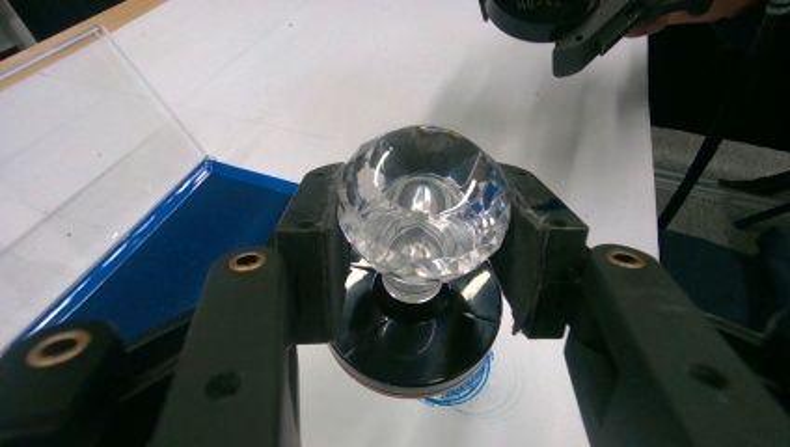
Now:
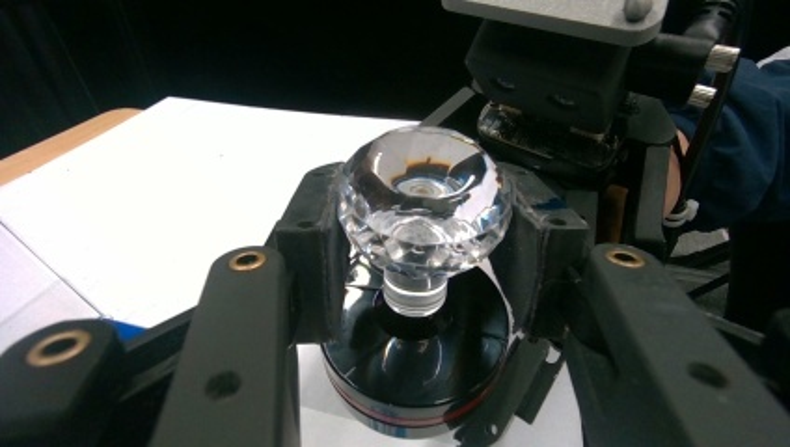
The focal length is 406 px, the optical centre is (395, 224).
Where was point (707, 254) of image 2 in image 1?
[773, 180]
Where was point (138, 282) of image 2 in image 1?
[230, 135]
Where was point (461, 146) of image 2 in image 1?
moved
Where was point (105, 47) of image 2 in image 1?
out of view
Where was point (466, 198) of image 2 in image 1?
moved
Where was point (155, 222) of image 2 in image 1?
[236, 84]
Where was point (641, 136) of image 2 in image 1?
out of view
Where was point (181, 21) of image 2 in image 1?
out of view
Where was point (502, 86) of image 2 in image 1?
out of view
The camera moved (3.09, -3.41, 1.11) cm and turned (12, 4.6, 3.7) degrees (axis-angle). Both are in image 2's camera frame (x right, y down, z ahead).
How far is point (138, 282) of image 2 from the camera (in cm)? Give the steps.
Same point in image 1: (230, 135)
Lens distortion: small
With the camera's turn undone = (230, 135) rotated by (-12, -4.6, -3.7) degrees = (192, 232)
Shift in x = 192 - 138 = 54 px
Pixels from centre = 192 - 395 = -203 px
Depth = (focal length · move right - pixels from centre · move ahead) / shift = (406 · 3.09 - (-203) · 1.11) / 54 = (1254.54 - (-225.33)) / 54 = 1479.87 / 54 = 27.4 cm
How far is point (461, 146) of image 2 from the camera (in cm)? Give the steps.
Same point in image 1: it moved, so can't triangulate
Depth by eye ≈ 8.1 cm
